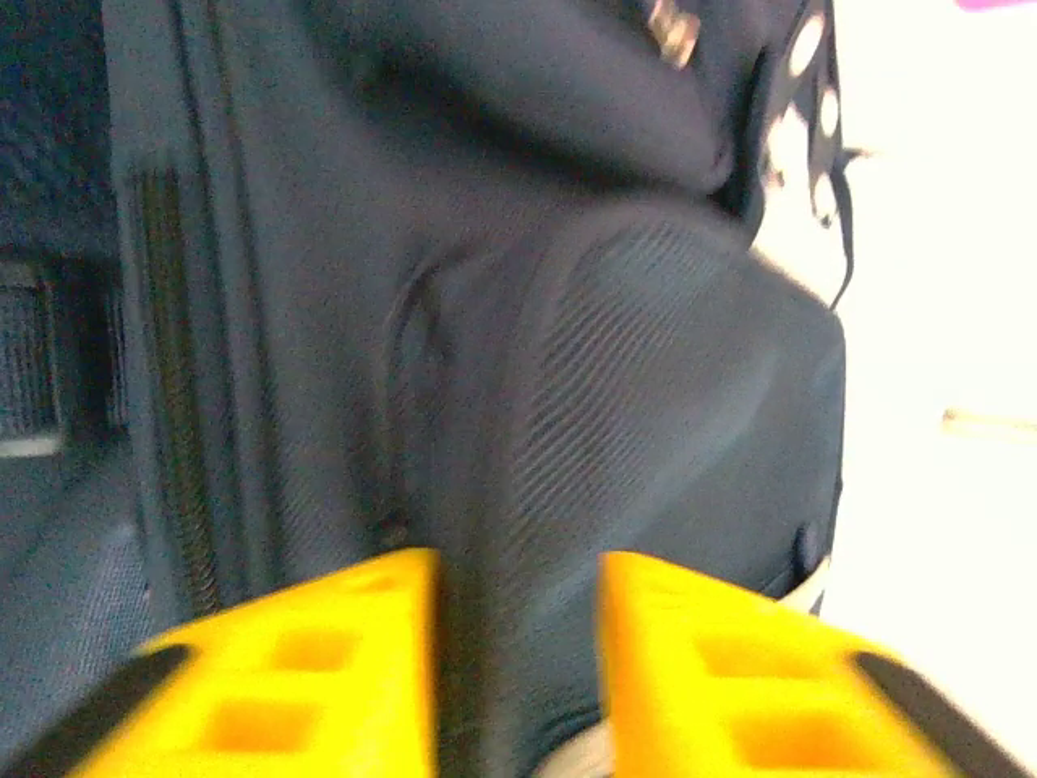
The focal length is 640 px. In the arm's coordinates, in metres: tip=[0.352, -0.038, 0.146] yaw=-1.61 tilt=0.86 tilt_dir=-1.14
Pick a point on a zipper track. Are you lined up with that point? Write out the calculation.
Zipper track: at (164, 268)
Where the gripper would land if lowered vertically: (522, 583)
Error right in the image ≈ -0.035 m
Error up in the image ≈ 0.047 m
Image right, in the arm's axes = (cos(yaw), sin(yaw)) = (cos(-1.61), sin(-1.61)) = (-0.039, -0.999)
Image up, in the arm's axes = (-sin(yaw), cos(yaw)) = (0.999, -0.039)
Move = error right · image right + error up · image up = -0.035 · (-0.039, -0.999) + 0.047 · (0.999, -0.039) = (0.048, 0.033) m
Goal = tip + move = (0.352, -0.038) + (0.048, 0.033) = (0.400, -0.005) m
Length of the move = √(0.048² + 0.033²) = 0.058 m
Lined up (within 0.02 m)? 0.058 ≥ 0.02, so no
